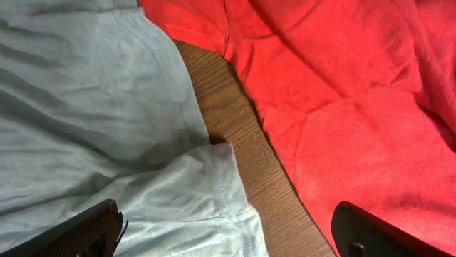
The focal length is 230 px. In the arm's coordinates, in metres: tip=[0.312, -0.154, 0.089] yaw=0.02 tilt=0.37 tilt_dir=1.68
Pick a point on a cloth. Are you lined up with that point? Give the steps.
Cloth: pixel (344, 63)
Where the gripper would land: (230, 164)
Offset right in the image ≈ 0.086 m
Offset up in the image ≈ 0.079 m
Image right, in the arm's axes = (cos(yaw), sin(yaw)) = (cos(0.02), sin(0.02)) = (1.000, 0.020)
Image up, in the arm's axes = (-sin(yaw), cos(yaw)) = (-0.020, 1.000)
Move = offset right × image right + offset up × image up = 0.086 × (1.000, 0.020) + 0.079 × (-0.020, 1.000) = (0.084, 0.081) m
Goal = tip + move = (0.312, -0.154) + (0.084, 0.081) = (0.396, -0.073) m
Distance to move = √(0.084² + 0.081²) = 0.117 m
Lined up (within 0.02 m)? 0.117 ≥ 0.02, so no
